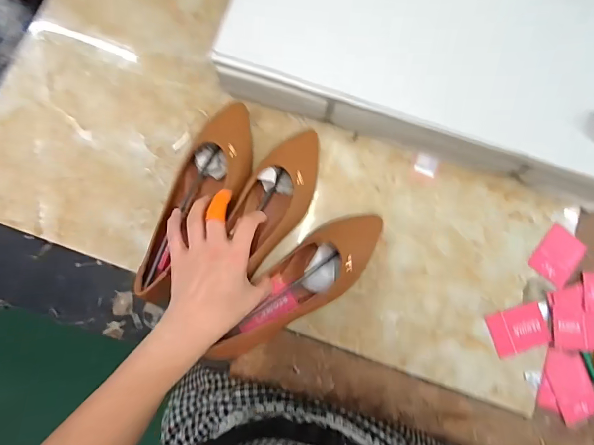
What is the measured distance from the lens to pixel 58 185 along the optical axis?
48.1 centimetres

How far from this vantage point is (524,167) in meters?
0.454

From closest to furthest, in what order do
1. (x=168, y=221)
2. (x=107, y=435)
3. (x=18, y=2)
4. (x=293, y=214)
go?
(x=107, y=435) → (x=168, y=221) → (x=293, y=214) → (x=18, y=2)

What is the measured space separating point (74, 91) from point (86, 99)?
19 mm

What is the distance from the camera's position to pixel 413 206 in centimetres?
48.0

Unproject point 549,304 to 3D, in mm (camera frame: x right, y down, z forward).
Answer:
(333, 108, 461)

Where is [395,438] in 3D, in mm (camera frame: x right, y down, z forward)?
(137, 299, 494)

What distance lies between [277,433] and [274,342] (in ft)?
0.332

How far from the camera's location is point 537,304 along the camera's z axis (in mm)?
460

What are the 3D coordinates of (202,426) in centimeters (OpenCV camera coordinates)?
(-12.3, 26.7, 47.8)

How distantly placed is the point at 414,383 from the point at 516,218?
0.263 m

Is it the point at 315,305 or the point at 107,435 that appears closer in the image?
the point at 107,435

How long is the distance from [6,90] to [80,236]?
221mm

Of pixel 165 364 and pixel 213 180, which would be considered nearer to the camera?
pixel 165 364

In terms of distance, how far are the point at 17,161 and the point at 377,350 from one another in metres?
0.522

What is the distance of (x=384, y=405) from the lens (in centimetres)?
44.9

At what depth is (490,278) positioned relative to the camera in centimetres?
46.7

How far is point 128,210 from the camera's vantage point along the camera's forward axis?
481 mm

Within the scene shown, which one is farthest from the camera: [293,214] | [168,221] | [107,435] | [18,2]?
[18,2]

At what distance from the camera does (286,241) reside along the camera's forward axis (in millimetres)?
471

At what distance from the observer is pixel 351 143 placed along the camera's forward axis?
1.629ft

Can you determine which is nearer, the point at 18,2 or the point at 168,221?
the point at 168,221

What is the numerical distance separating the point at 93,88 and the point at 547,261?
65.4 cm
